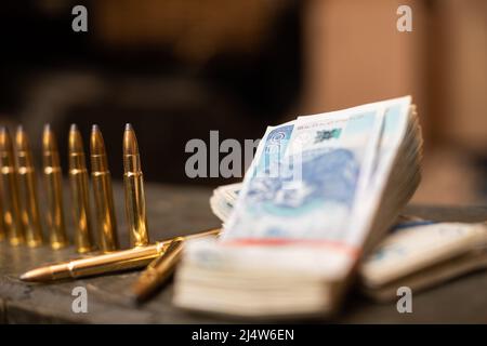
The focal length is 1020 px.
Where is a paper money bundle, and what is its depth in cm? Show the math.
Location: (306, 213)
Endpoints: (205, 310), (412, 109)
Apparent span = sqrt((412 - 205)^2 + (310 - 109)^2) = 289 px
Physical span: about 13.5 cm
Distance from the camera = focal length * physical span / apparent span = 1020 * 13.5 / 289 = 47.6 cm
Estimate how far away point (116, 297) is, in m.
0.49
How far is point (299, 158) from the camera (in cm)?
51.8
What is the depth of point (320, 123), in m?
0.54
